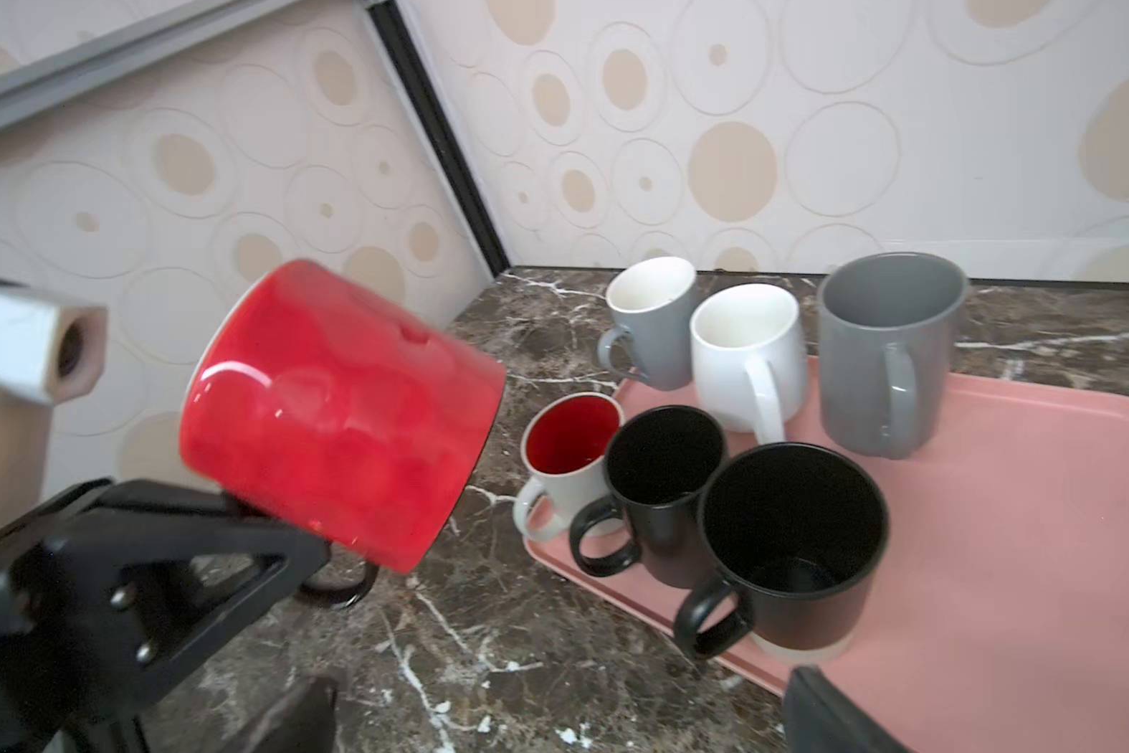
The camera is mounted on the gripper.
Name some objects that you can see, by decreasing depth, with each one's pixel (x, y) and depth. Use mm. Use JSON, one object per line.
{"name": "gray mug", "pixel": [651, 303], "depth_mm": 473}
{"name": "white mug", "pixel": [563, 447], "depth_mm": 415}
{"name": "black mug", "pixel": [657, 467], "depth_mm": 362}
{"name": "white mug", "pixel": [750, 366], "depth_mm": 360}
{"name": "gray mug", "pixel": [889, 323], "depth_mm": 345}
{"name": "black mug", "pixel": [796, 535], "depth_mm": 308}

